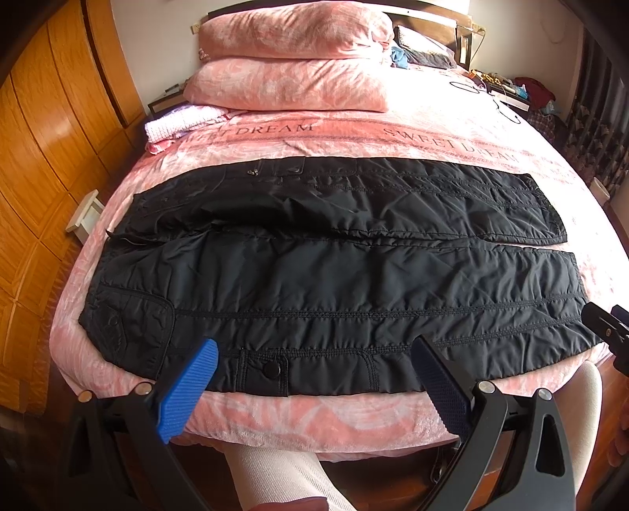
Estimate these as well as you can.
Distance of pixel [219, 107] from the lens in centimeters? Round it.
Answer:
~59 cm
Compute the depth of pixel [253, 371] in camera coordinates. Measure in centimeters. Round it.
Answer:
~24 cm
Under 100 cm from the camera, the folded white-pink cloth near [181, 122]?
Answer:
Yes
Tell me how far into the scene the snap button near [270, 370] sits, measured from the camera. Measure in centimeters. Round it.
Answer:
~23 cm
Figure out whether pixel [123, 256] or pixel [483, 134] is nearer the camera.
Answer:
Pixel [123, 256]
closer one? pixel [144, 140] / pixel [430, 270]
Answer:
Pixel [430, 270]
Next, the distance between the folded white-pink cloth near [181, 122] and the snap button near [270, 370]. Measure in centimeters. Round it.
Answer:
~73 cm
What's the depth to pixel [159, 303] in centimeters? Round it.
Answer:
~28 cm
